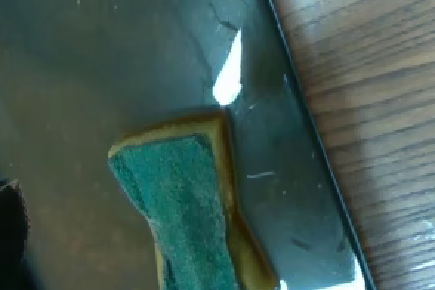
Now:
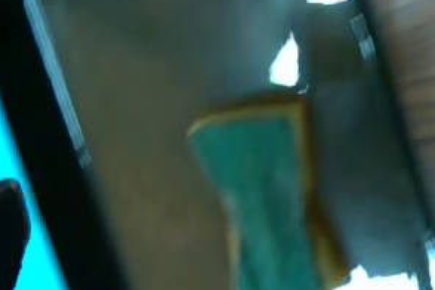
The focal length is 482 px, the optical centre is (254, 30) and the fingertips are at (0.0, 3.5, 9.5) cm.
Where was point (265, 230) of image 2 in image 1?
[188, 249]
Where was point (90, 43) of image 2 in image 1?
[4, 71]
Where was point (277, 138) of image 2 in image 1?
[196, 156]
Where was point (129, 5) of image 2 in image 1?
[44, 29]
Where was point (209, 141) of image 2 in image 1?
[129, 163]
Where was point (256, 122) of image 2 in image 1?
[175, 141]
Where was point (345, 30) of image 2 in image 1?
[258, 46]
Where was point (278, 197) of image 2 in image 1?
[200, 214]
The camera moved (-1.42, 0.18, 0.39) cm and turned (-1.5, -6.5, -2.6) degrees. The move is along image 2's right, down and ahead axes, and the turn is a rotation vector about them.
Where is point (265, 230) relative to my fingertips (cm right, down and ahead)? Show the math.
In image 1: (188, 249)
Lens distortion: small
With the camera's turn undone = (188, 249) rotated by (1.5, 6.5, 2.6) degrees = (234, 230)
Disparity in x = 234 - 265 = -31 px
Pixels from centre = 234 - 254 = -20 px
Depth = (focal length * move right - pixels from centre * move ahead) / disparity = (482 * (-1.42) - (-20) * 0.39) / (-31) = (-684.44 - (-7.8)) / (-31) = -676.64 / (-31) = 21.8 cm
Right of the camera = (x - centre x) * depth / focal length = (265 - 254) * 21.8 / 482 = 0.5 cm
Down from the camera = (y - centre y) * depth / focal length = (230 - 30) * 21.8 / 482 = 9.0 cm
Offset = (right, down, depth) - fingertips = (0.5, 9.0, 21.8) - (0.0, 3.5, 9.5) = (0.5, 5.5, 12.3) cm
Between the fingers? no
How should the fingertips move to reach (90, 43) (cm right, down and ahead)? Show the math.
In image 1: (4, 71)
Lens distortion: small, but the shift is too small to rely on once the turn is undone
Depth by eye ≈ 25.6 cm
Right of the camera = (x - centre x) * depth / focal length = (90 - 254) * 25.6 / 482 = -8.7 cm
Down from the camera = (y - centre y) * depth / focal length = (43 - 30) * 25.6 / 482 = 0.7 cm
Offset = (right, down, depth) - fingertips = (-8.7, 0.7, 25.6) - (0.0, 3.5, 9.5) = (-8.7, -2.8, 16.1) cm
Between the fingers? no
